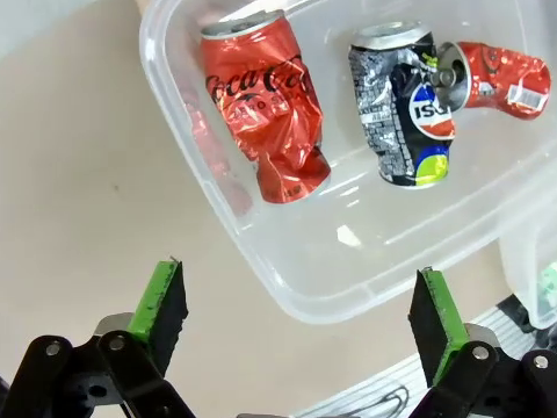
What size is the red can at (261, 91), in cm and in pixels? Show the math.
Real size ~ 11.3 cm
Edges: (234, 21), (302, 196)
Size in pixels = sqrt((302 - 234)**2 + (196 - 21)**2) = 188 px
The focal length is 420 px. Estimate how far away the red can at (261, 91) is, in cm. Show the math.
Distance from the camera = focal length * real size / size in pixels = 420 * 11.3 / 188 = 25.2 cm
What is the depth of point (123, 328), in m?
0.10
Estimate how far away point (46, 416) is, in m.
0.07
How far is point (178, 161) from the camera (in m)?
0.41
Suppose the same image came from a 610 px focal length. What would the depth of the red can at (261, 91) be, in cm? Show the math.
Distance from the camera = focal length * real size / size in pixels = 610 * 11.3 / 188 = 36.7 cm
